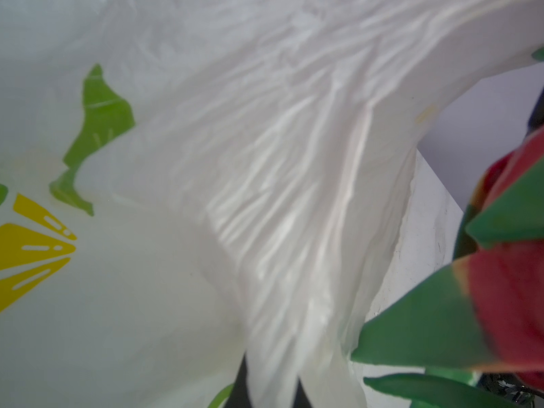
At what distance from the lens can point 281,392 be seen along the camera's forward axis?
0.06 m

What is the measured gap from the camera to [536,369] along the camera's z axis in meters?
0.06

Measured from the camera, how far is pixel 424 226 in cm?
51.3

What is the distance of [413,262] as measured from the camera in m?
0.45

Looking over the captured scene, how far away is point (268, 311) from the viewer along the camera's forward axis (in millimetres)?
121

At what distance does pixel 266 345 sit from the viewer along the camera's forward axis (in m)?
0.08

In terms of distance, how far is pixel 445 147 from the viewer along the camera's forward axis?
2.083 ft

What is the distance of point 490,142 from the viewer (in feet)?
1.84
